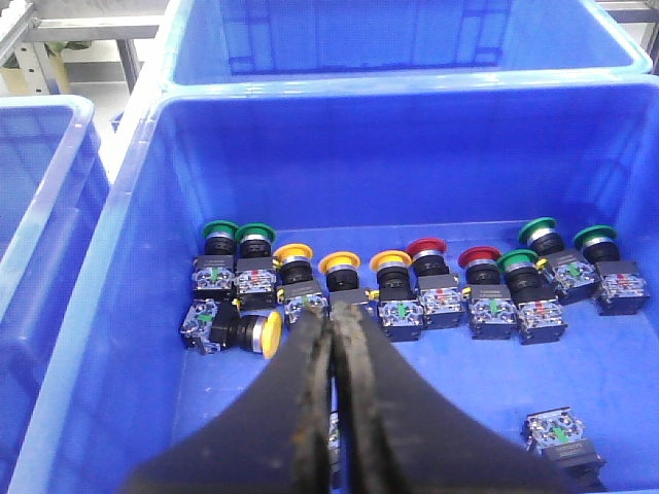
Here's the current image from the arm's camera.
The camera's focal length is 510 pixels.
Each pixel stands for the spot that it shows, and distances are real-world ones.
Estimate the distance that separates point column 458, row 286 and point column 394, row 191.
107 millimetres
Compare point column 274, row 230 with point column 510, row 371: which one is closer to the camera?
point column 510, row 371
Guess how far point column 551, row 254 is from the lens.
458 millimetres
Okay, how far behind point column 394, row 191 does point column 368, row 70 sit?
216 millimetres
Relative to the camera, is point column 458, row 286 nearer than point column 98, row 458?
no
